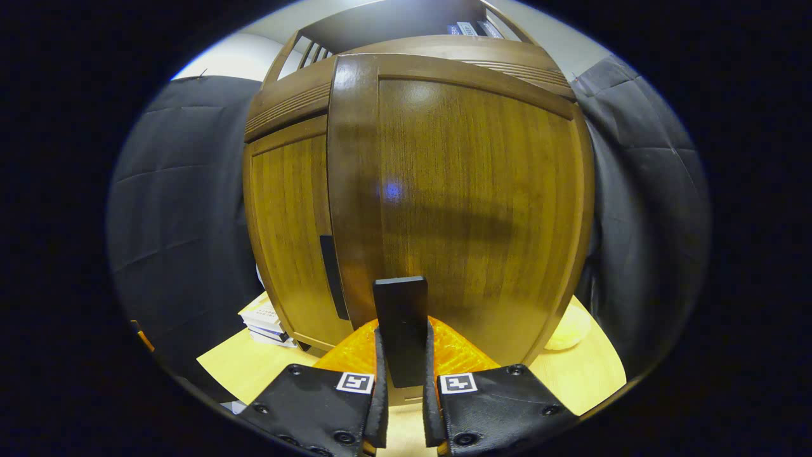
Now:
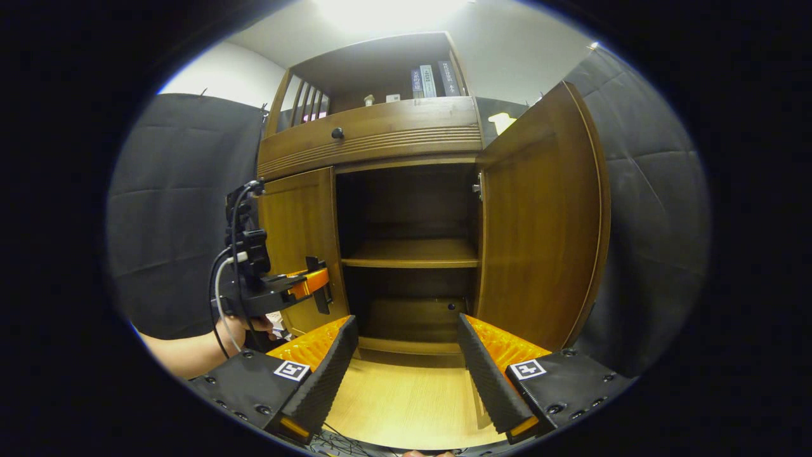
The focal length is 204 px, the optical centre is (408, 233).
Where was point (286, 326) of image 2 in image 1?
[286, 329]
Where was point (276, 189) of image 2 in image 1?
[267, 146]
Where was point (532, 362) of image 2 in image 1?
on the gripper
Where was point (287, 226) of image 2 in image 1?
[279, 197]
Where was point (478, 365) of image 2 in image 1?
on the gripper
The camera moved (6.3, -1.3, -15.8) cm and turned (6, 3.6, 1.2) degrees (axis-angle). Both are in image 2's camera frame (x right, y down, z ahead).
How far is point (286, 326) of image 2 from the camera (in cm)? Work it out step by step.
In image 1: (286, 329)
Lens distortion: too large to triangulate
Estimated depth: about 51.0 cm
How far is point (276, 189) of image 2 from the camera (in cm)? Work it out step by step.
In image 1: (267, 146)
Lens distortion: too large to triangulate
Estimated depth: about 41.1 cm
